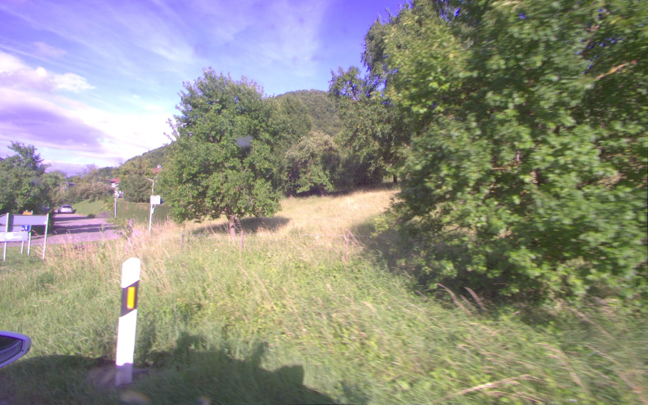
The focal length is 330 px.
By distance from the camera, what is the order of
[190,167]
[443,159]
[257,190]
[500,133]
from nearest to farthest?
[500,133], [443,159], [190,167], [257,190]

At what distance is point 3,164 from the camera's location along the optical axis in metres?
23.3

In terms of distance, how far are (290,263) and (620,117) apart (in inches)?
243

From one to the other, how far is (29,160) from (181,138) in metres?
17.6

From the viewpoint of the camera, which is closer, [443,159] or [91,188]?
[443,159]

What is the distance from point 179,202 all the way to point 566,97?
13.5m

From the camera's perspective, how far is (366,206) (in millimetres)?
24539

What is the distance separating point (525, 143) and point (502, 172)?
63.6 inches

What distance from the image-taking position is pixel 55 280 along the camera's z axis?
670 centimetres

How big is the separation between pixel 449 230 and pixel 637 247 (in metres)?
3.22

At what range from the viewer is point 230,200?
16.2 meters

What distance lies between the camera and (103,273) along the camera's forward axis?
6385 mm

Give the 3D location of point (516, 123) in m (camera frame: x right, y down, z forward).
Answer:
(2.04, -0.87, 3.52)

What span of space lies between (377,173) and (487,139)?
1776 inches

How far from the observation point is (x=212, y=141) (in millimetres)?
16184

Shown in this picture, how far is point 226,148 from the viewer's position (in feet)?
46.7

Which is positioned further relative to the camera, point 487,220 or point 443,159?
point 443,159

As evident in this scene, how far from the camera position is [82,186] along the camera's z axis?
208 ft

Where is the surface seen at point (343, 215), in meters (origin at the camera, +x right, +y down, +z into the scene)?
(1.29, 0.44, 22.24)

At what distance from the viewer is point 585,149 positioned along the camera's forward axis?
12.1 ft

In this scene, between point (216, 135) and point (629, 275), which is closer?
point (629, 275)

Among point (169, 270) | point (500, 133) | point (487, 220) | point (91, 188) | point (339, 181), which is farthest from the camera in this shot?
point (91, 188)

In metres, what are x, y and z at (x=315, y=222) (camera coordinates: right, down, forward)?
(-0.61, 0.88, 21.50)
